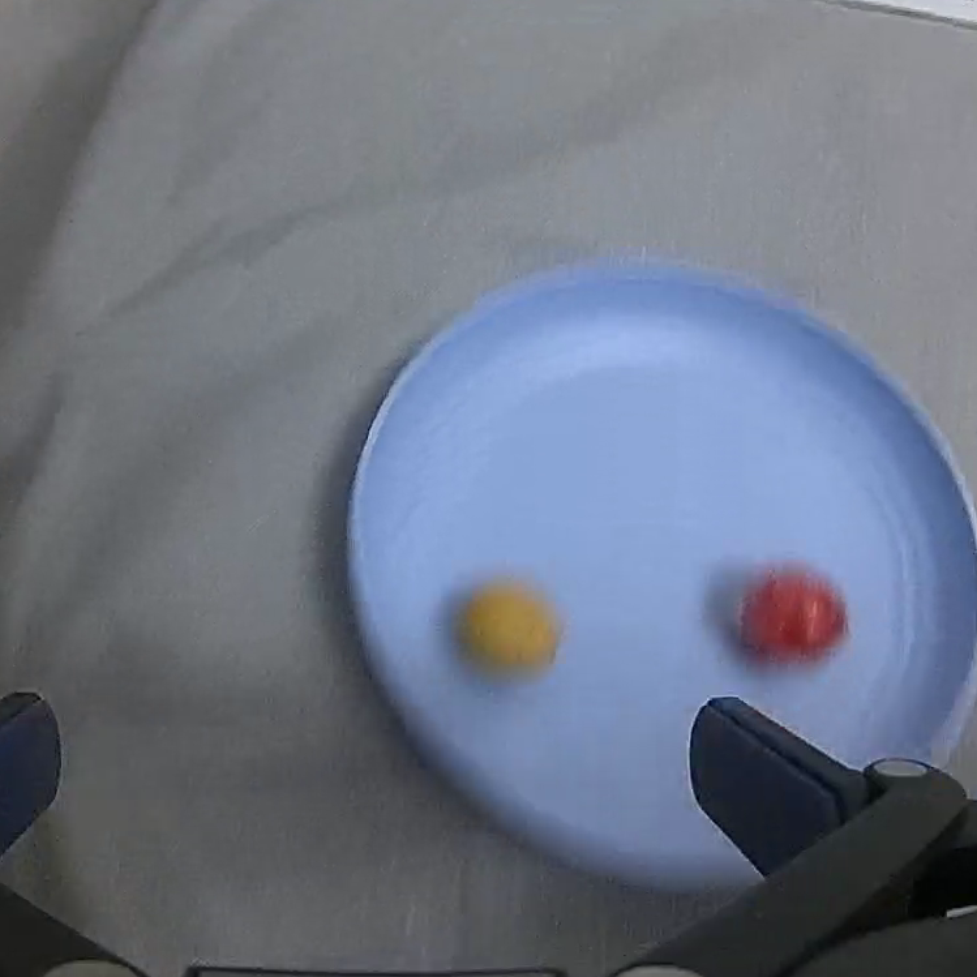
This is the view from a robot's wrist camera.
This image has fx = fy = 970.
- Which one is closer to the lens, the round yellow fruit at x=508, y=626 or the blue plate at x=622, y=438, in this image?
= round yellow fruit
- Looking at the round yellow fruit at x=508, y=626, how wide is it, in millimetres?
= 30
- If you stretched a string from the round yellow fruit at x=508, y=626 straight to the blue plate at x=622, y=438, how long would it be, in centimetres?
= 8.4
